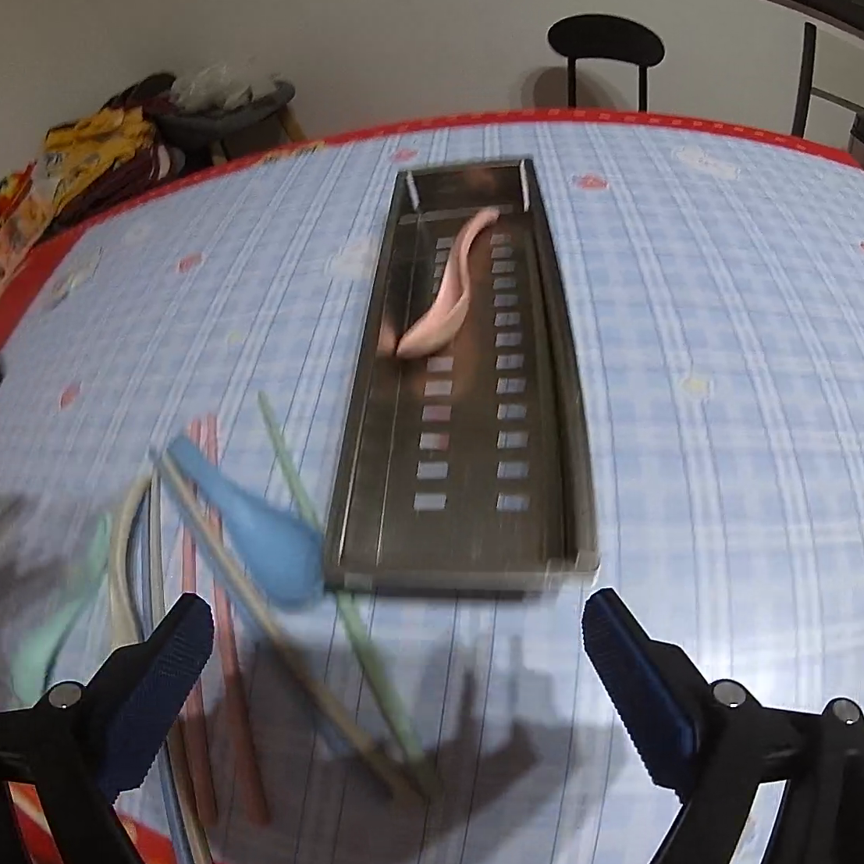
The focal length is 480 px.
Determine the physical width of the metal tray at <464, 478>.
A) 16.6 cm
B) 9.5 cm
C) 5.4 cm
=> B
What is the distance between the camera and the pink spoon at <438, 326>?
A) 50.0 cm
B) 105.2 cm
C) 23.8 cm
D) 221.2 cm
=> C
